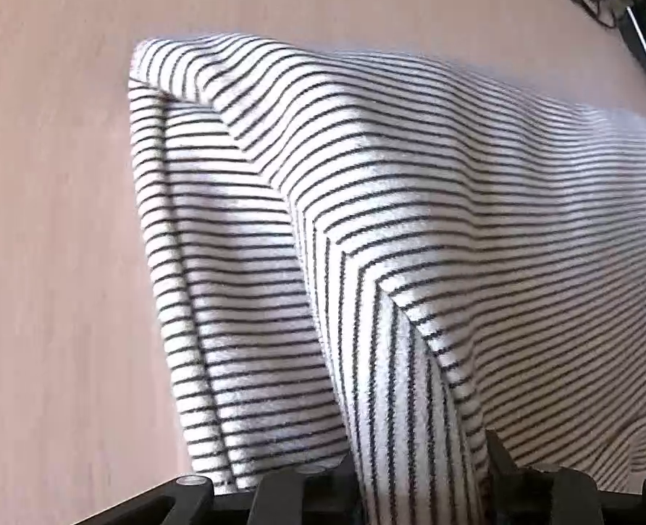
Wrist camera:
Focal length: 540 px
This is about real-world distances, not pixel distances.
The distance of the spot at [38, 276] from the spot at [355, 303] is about 8.1 cm.
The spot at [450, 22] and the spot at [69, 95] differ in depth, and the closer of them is the spot at [69, 95].
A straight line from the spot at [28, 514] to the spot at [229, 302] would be 7.5 cm long.
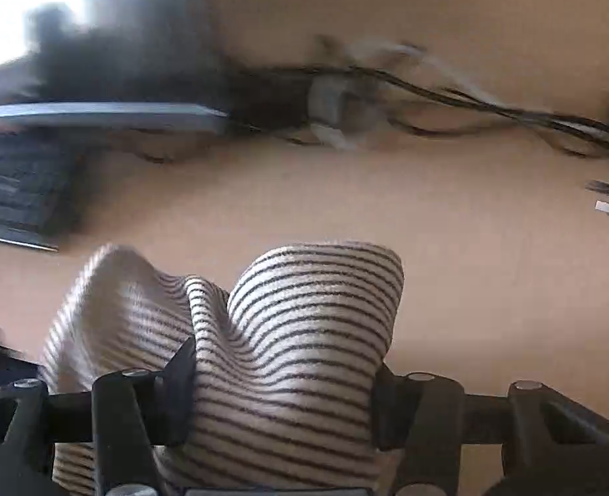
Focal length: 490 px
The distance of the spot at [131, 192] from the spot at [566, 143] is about 37.8 cm.
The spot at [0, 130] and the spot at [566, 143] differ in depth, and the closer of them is the spot at [566, 143].
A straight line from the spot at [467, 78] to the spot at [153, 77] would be 25.7 cm long.
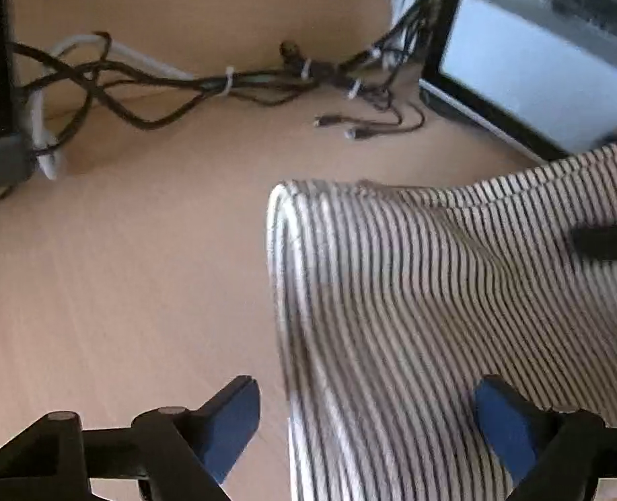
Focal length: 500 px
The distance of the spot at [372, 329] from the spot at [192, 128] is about 26.5 cm.
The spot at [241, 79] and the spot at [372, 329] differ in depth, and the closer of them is the spot at [372, 329].
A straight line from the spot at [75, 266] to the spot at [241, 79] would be 22.5 cm long.
